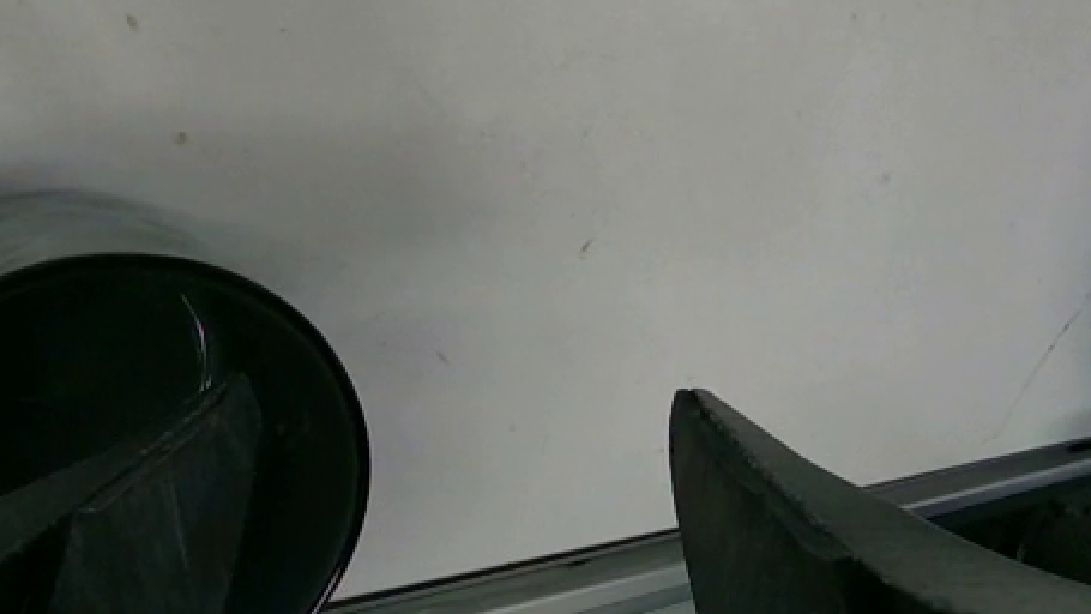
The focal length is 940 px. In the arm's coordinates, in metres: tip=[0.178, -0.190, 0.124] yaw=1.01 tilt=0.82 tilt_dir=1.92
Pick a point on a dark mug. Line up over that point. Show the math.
Dark mug: at (46, 327)
Going straight down, the gripper lands at: (234, 258)
Offset right in the image ≈ -0.047 m
Offset up in the image ≈ -0.010 m
Image right, in the arm's axes = (cos(yaw), sin(yaw)) = (cos(1.01), sin(1.01)) = (0.532, 0.847)
Image up, in the arm's axes = (-sin(yaw), cos(yaw)) = (-0.847, 0.532)
Move = offset right × image right + offset up × image up = -0.047 × (0.532, 0.847) + (-0.010) × (-0.847, 0.532) = (-0.017, -0.045) m
Goal = tip + move = (0.178, -0.190) + (-0.017, -0.045) = (0.161, -0.235) m
Length of the move = √((-0.017)² + (-0.045)²) = 0.048 m
Lined up before moving (within 0.02 m)? 0.048 ≥ 0.02, so no
